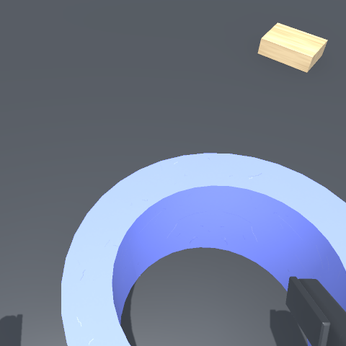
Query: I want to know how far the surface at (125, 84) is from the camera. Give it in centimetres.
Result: 27.1 cm
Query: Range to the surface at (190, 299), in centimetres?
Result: 18.2 cm
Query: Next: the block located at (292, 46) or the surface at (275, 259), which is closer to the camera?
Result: The surface at (275, 259)
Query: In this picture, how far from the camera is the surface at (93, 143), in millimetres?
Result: 237 mm
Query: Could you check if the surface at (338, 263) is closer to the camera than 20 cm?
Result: Yes
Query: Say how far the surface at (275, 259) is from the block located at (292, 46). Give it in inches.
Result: 6.2 in
